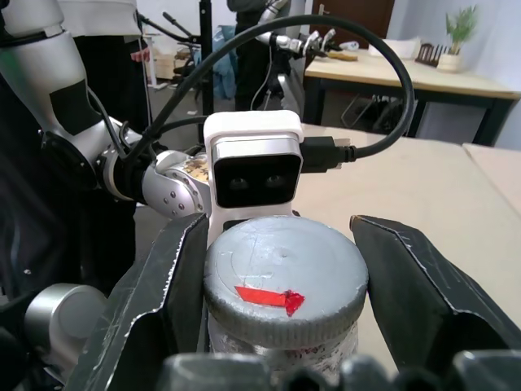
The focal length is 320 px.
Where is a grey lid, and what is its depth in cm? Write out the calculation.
Pixel: (275, 252)
Opposite edges: (204, 278), (365, 287)
Span in pixels = √((365 − 204)² + (287 − 278)²) = 161 px
True span ≈ 4.1 cm
Depth = focal length × true span / span in pixels = 320 × 4.1 / 161 = 8.1 cm
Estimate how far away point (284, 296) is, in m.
0.076
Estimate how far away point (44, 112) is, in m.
0.271
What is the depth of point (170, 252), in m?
0.073
